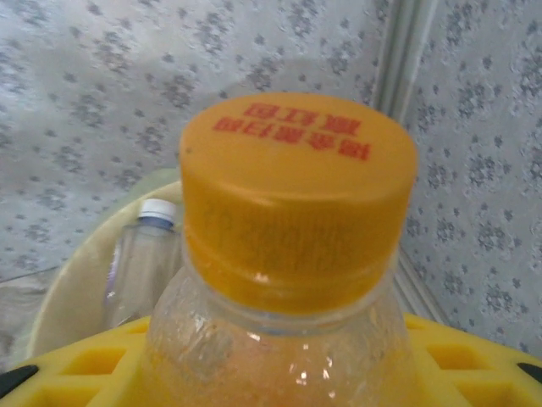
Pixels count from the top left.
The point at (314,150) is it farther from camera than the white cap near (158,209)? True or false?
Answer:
false
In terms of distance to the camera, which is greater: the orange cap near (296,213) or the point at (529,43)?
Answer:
the point at (529,43)
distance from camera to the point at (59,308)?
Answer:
25.3 cm
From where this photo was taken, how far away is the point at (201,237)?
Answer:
6.1 cm
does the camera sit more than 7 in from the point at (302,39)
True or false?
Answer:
true
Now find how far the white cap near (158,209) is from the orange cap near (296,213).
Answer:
26.8 cm
